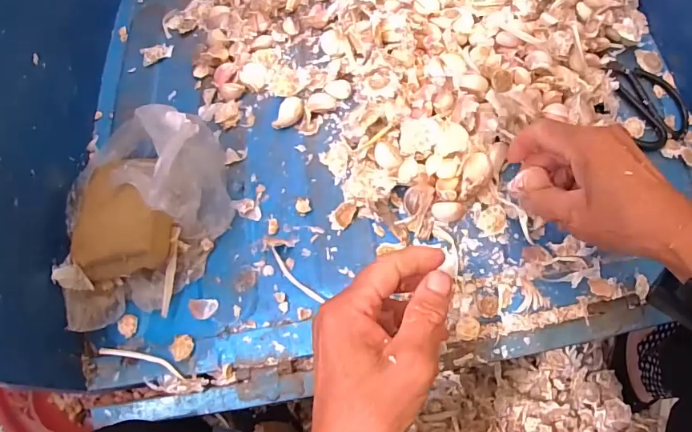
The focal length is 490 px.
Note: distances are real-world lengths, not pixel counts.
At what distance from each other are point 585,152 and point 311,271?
8.60 inches

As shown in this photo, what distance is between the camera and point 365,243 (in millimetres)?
385

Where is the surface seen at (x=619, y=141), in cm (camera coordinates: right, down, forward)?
(16.4, -5.0, 26.6)

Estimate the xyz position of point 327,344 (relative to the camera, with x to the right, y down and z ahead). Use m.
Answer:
(-0.011, 0.066, 0.251)

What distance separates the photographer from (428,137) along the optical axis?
0.388 metres

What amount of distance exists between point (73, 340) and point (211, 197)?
0.171 meters

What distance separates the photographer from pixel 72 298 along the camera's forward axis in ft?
1.185

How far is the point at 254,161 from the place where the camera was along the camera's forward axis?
1.398 feet

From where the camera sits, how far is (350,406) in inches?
9.09

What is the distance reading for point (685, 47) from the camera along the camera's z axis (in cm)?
39.9

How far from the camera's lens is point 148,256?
34.5 cm

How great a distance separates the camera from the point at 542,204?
31.5 centimetres

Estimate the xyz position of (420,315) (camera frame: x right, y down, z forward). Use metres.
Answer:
(0.039, 0.053, 0.257)

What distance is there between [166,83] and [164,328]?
24.8 centimetres

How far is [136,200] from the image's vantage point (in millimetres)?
365
